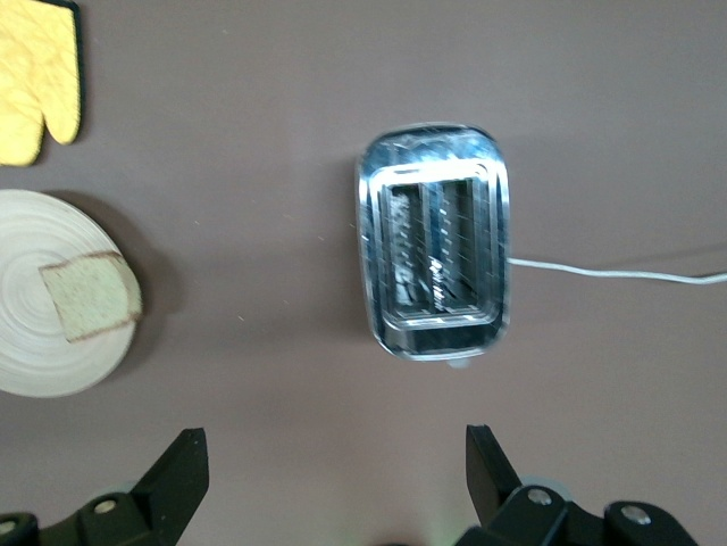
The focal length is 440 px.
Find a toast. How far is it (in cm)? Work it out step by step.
Location: (92, 297)
Edge pixels: (81, 255), (106, 331)
Size in pixels = sqrt((106 - 81)**2 + (331 - 255)**2) = 80 px
Actual size ~ 11.1 cm
Depth = focal length * actual size / size in pixels = 440 * 11.1 / 80 = 61.0 cm
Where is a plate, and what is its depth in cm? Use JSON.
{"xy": [33, 353], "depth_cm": 65.5}
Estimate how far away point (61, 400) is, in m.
0.697
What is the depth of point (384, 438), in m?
0.700
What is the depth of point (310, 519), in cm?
72.8
